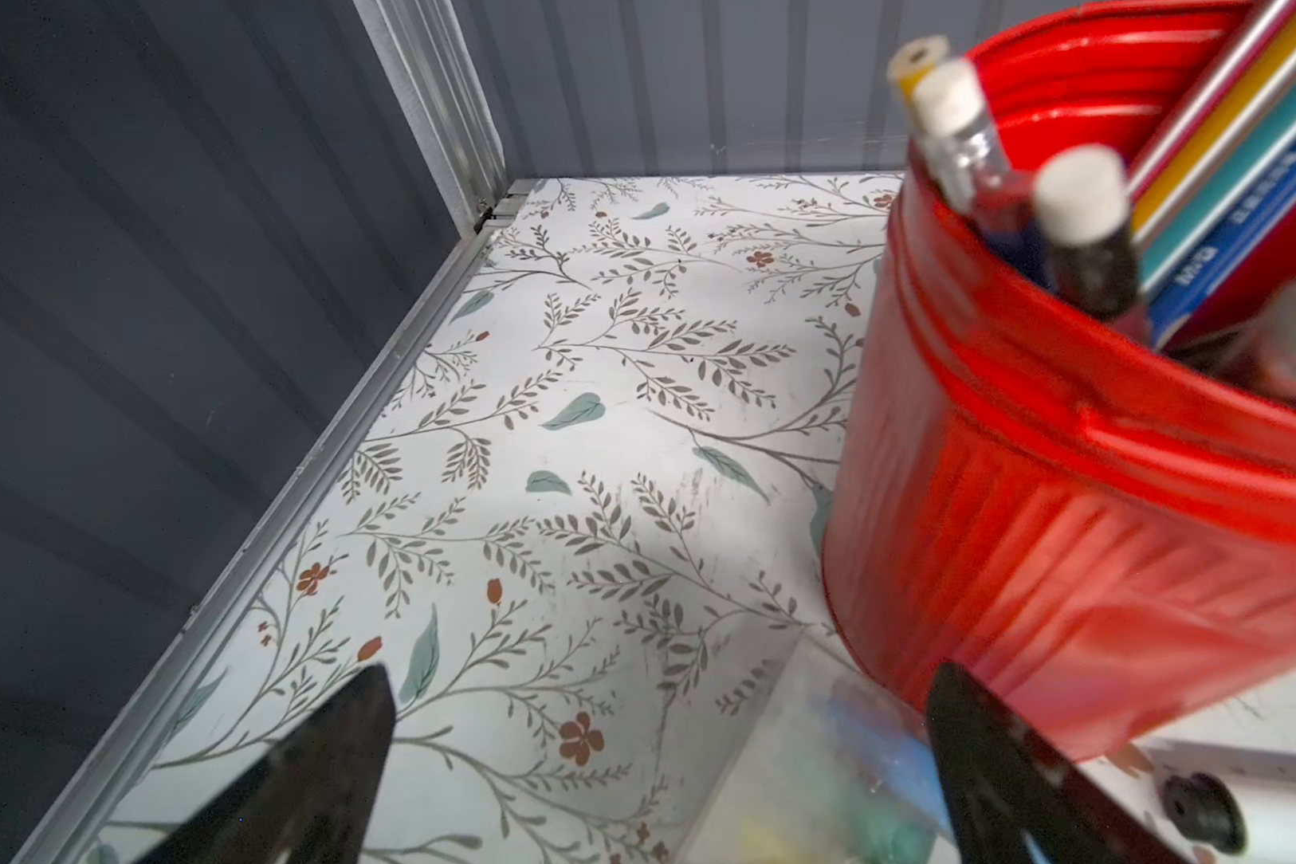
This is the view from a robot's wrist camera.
est. length of the marker @ (1081, 200):
1.9 centimetres
